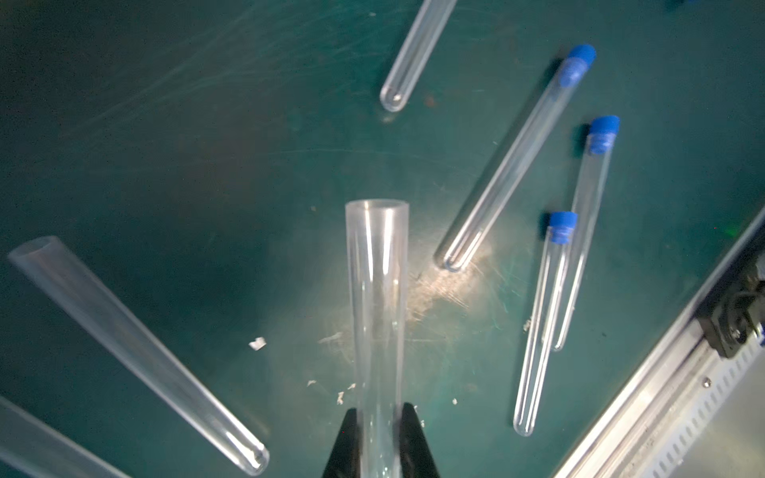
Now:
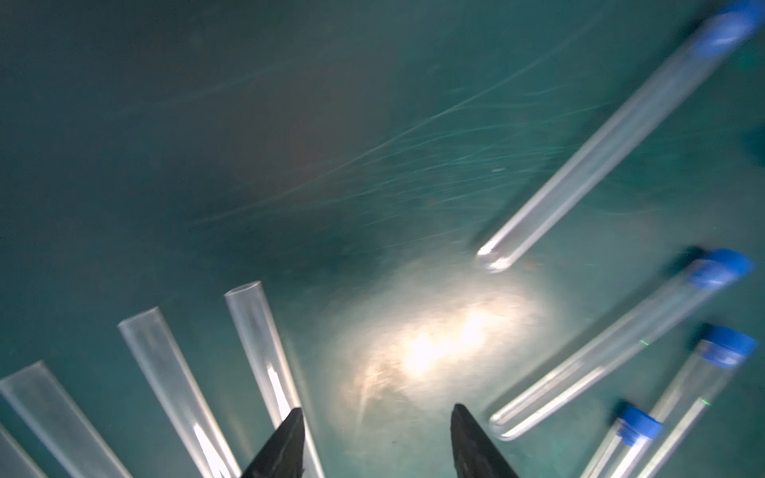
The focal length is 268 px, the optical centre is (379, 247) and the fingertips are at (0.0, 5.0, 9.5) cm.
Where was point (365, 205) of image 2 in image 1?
[258, 73]
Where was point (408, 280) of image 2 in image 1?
[326, 141]
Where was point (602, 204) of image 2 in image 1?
[471, 31]
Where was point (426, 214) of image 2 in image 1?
[320, 70]
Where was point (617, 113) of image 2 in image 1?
out of view
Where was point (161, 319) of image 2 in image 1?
[62, 247]
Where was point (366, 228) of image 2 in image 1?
[267, 95]
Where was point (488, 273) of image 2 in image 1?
[391, 113]
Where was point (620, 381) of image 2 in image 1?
[538, 196]
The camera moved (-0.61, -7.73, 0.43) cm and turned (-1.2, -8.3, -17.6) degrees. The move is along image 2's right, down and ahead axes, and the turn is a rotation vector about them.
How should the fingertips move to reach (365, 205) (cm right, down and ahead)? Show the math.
Match in image 1: (258, 73)
Lens distortion: small
With the camera's turn undone = (258, 73) rotated by (1.2, 8.3, 17.6) degrees = (357, 50)
Shift in y = 50 - 205 = -155 px
Pixels from centre = 50 - 247 = -197 px
Depth = (focal length × move down - pixels from centre × move ahead) / shift = (268 × (-7.73) - (-197) × 0.43) / (-155) = (-2071.64 - (-84.71)) / (-155) = -1986.93 / (-155) = 12.8 cm
Right of the camera = (x - centre x) × depth / focal length = (365 - 379) × 12.8 / 268 = -0.7 cm
Down from the camera = (y - centre y) × depth / focal length = (205 - 247) × 12.8 / 268 = -2.0 cm
From the fingertips = (right, down, depth) - fingertips = (-0.7, -2.0, 12.8) - (0.0, 5.0, 9.5) = (-0.7, -7.0, 3.3) cm
Between the fingers? no
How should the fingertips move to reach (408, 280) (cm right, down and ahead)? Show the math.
Match in image 1: (326, 141)
Lens distortion: small
With the camera's turn undone = (326, 141) rotated by (1.2, 8.3, 17.6) degrees = (400, 130)
Shift in y = 130 - 280 = -150 px
Pixels from centre = 130 - 247 = -117 px
Depth = (focal length × move down - pixels from centre × move ahead) / shift = (268 × (-7.73) - (-117) × 0.43) / (-150) = (-2071.64 - (-50.31)) / (-150) = -2021.33 / (-150) = 13.5 cm
Right of the camera ≈ 1.5 cm
Down from the camera ≈ 1.5 cm
From the fingertips = (right, down, depth) - fingertips = (1.5, 1.5, 13.5) - (0.0, 5.0, 9.5) = (1.5, -3.5, 4.0) cm
Between the fingers? no
